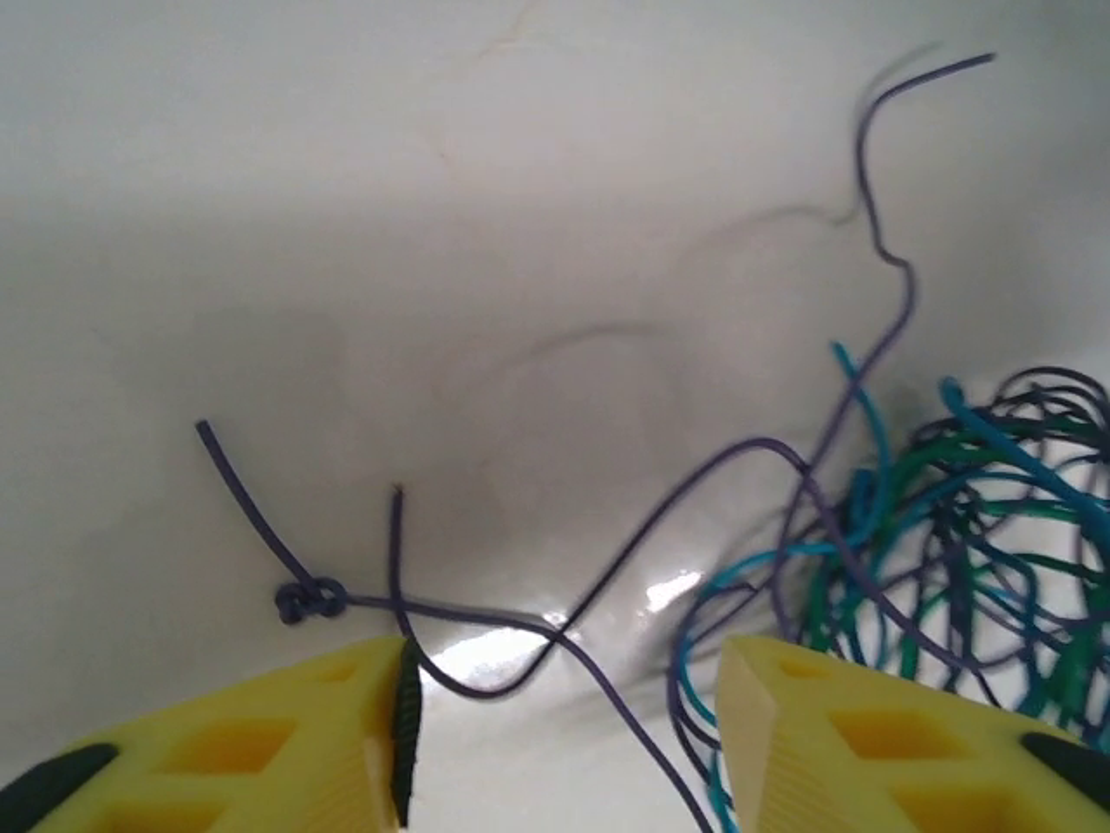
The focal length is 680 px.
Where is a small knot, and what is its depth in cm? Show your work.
Pixel: (299, 599)
Endpoints: (277, 606), (345, 593)
Span in pixels = sqrt((345 - 277)**2 + (606 - 593)**2) = 69 px
Actual span ~ 1.1 cm
Distance = focal length * actual span / span in pixels = 680 * 1.1 / 69 = 10.8 cm
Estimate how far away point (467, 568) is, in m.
0.124
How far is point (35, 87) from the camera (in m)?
0.094
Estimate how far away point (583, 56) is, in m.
0.127
